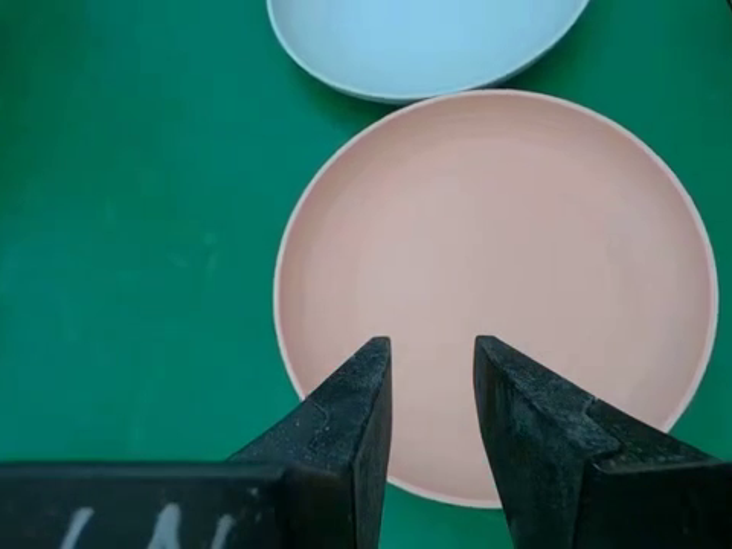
camera-nearest of the surface at (583, 154) and the surface at (543, 423): The surface at (543, 423).
distance the surface at (543, 423) to the salmon plate near (499, 290): 181 millimetres.
the surface at (258, 244)–the surface at (545, 337) distance: 161 millimetres.
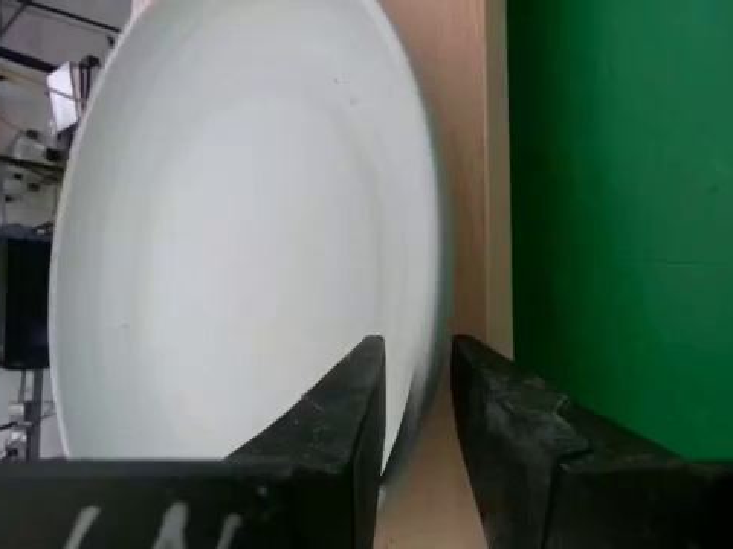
camera-nearest of the surface at (364, 481) and the surface at (399, 238): The surface at (364, 481).
distance the shelf near (466, 182) to the surface at (184, 205): 129 millimetres.
the surface at (364, 481)–the surface at (651, 191) distance: 111 millimetres.
